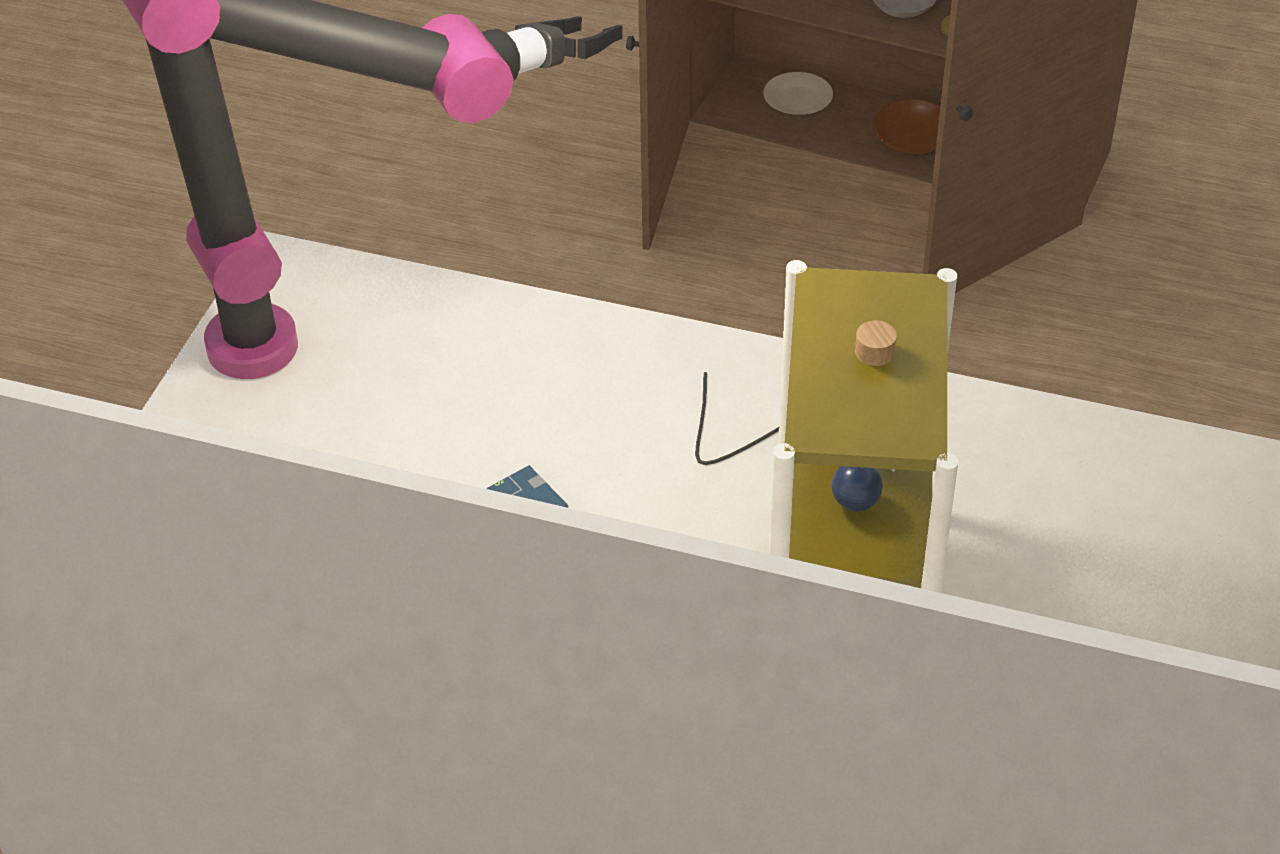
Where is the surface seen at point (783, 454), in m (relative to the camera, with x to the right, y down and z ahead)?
(0.147, 0.028, 2.229)

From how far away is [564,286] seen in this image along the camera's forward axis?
4.239 meters

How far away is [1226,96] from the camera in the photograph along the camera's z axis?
15.159ft

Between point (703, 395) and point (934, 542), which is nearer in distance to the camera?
point (934, 542)

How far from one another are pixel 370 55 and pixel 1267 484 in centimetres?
122.4

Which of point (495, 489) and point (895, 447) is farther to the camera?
point (495, 489)

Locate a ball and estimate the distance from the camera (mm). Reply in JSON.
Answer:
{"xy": [857, 487], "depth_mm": 2388}

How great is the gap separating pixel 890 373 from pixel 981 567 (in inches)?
16.87

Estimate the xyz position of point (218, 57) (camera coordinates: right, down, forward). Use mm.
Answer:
(-921, -807, 4765)

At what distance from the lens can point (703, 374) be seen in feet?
9.416

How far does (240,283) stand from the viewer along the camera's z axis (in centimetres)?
276.8

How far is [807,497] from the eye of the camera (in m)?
2.444

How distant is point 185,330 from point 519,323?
1410 millimetres

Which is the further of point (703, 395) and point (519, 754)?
point (703, 395)

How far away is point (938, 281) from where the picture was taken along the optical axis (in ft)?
7.894

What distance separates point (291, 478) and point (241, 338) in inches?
34.66

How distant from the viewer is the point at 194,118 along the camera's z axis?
258.9 centimetres

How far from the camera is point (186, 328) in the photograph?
4.172 m
